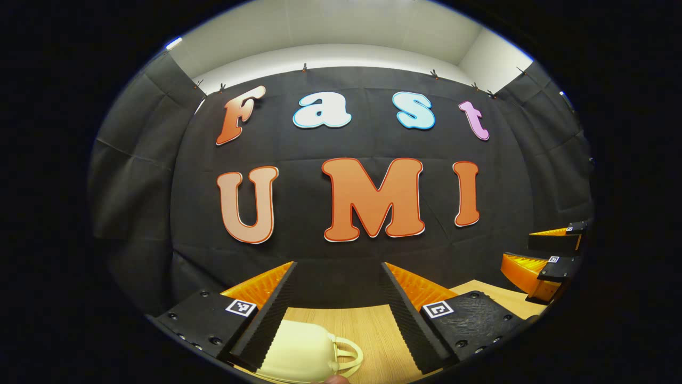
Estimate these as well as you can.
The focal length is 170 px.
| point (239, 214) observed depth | 575 mm. |
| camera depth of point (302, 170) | 590 mm. |
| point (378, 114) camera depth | 626 mm. |
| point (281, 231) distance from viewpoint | 575 mm. |
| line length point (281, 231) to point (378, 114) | 646 mm. |
